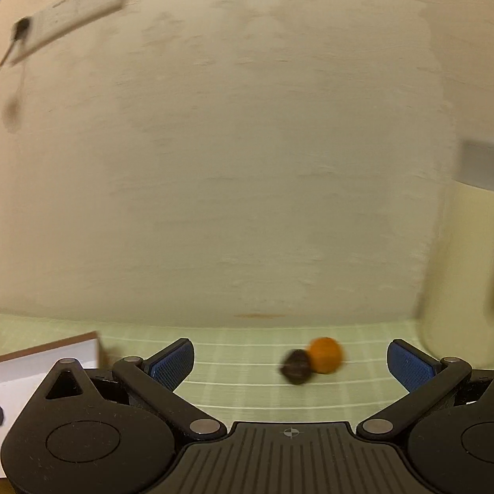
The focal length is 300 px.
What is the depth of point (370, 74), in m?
0.30
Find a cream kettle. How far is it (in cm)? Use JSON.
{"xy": [485, 255], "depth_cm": 25.2}
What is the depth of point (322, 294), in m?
0.42
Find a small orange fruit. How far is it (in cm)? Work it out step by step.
Pixel: (325, 351)
Edges: (321, 337), (330, 373)
Size in the image = sqrt((330 - 321)^2 + (373 - 337)^2) = 37 px
Physical size: about 4.3 cm
Depth = focal length * physical size / size in the image = 300 * 4.3 / 37 = 34.9 cm
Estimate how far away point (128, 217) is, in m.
0.37
